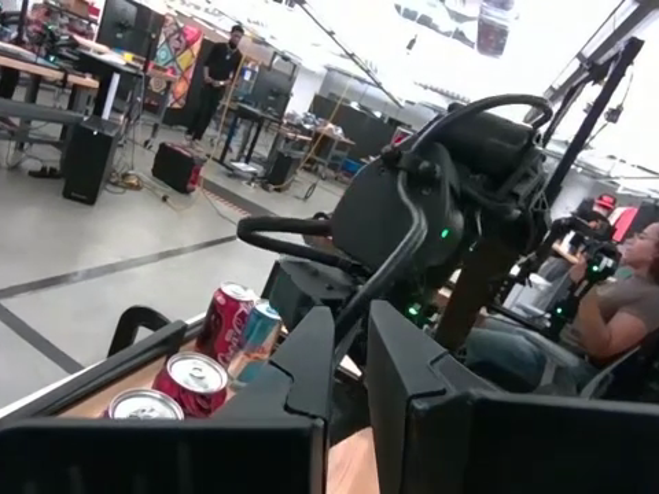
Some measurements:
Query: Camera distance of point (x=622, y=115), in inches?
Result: 181
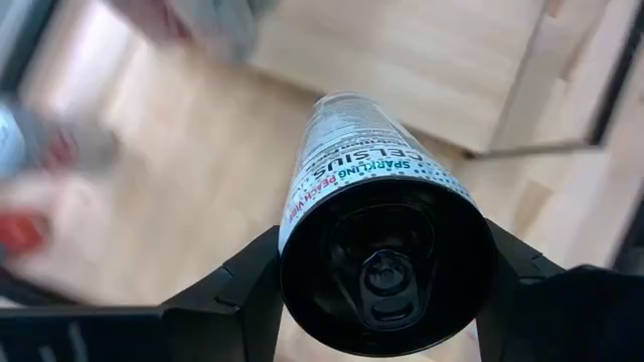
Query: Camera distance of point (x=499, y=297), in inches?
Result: 3
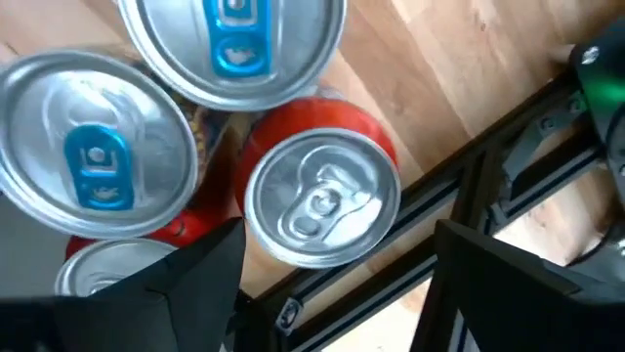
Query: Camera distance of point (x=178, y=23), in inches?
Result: 3
